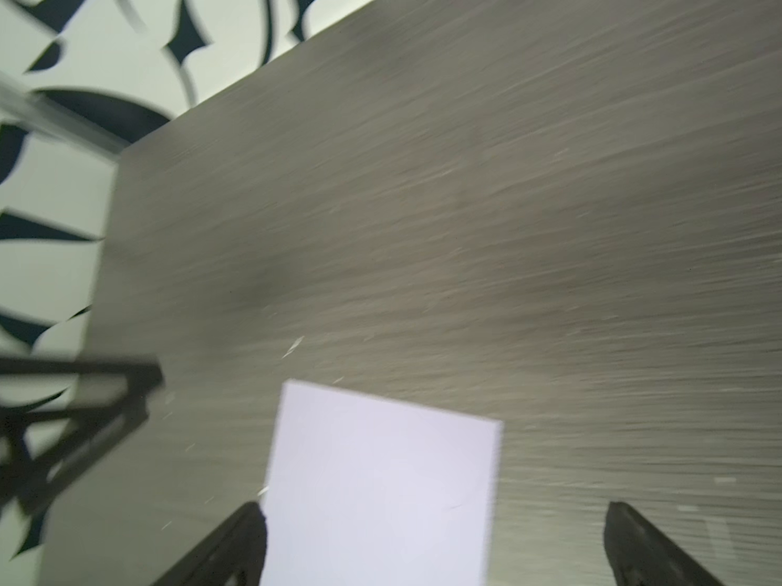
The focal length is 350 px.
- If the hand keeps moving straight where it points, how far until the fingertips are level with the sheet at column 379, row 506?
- 0.105 metres.
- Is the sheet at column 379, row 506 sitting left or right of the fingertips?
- Left.
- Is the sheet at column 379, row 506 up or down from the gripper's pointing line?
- Down.
